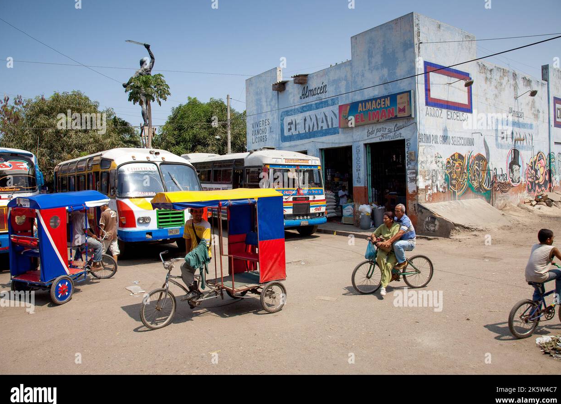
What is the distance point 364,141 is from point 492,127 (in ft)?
23.5

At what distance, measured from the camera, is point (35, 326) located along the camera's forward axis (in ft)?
20.5

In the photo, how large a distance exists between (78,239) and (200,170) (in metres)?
11.6

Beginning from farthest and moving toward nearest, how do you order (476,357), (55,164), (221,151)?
1. (221,151)
2. (55,164)
3. (476,357)

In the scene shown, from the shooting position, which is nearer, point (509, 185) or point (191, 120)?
point (509, 185)

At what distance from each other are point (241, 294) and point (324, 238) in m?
8.89

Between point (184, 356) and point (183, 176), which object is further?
point (183, 176)

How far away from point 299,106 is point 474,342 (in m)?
17.0

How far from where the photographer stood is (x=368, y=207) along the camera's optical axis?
16503 mm

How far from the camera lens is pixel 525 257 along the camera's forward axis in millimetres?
10550

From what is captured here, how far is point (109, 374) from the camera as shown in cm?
454

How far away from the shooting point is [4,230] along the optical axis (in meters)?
10.1

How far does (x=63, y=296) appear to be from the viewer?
746 cm

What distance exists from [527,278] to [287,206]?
9769 millimetres

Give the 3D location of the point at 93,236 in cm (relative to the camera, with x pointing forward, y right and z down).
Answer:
(921, -420, 77)

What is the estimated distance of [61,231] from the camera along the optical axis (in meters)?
7.50

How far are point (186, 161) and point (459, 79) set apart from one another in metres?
12.1

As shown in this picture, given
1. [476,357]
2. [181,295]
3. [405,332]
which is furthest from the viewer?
[181,295]

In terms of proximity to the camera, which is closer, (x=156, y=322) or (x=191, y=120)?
(x=156, y=322)

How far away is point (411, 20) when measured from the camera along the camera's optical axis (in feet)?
49.8

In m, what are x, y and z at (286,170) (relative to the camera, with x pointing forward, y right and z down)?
(14.98, 0.23, -1.15)

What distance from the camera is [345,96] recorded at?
711 inches

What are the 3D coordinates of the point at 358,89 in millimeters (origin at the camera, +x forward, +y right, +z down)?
(17498, 3333, -4837)
